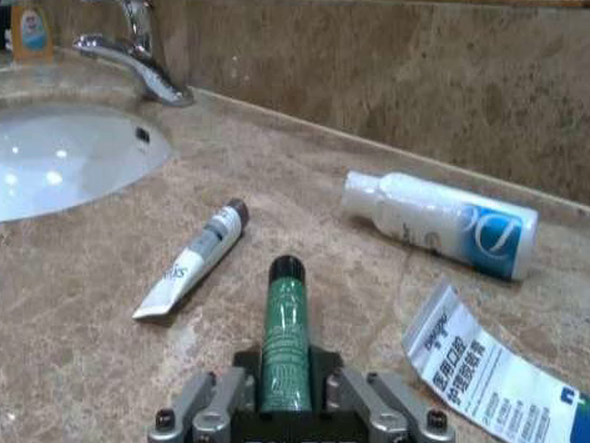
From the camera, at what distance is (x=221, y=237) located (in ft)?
0.992

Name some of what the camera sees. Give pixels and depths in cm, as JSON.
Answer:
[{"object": "small white tube", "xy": [192, 261], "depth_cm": 27.7}, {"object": "white-and-blue packet", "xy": [523, 398], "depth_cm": 21.3}, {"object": "teal-green tube", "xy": [283, 336], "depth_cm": 21.4}, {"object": "white-and-blue bottle", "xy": [443, 222], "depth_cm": 30.2}]

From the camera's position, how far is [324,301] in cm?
27.5

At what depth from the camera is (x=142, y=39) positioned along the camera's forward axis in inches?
24.50

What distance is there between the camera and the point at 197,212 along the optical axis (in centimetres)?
36.6

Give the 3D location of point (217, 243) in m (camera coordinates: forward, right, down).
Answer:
(0.297, -0.058, 0.012)

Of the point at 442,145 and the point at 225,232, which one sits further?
the point at 442,145

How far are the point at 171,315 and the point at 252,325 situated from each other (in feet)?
0.174

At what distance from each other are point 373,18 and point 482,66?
0.129 meters

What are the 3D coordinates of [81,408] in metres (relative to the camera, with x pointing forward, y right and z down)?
(0.199, -0.110, 0.072)

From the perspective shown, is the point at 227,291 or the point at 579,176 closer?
the point at 227,291

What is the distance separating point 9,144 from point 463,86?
0.652 m

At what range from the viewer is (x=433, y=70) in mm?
442

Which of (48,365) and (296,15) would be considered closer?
(48,365)

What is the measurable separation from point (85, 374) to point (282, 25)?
450 mm

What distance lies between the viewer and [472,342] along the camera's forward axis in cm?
23.5

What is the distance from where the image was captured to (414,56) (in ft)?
1.485

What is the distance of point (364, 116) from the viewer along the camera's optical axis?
1.663ft
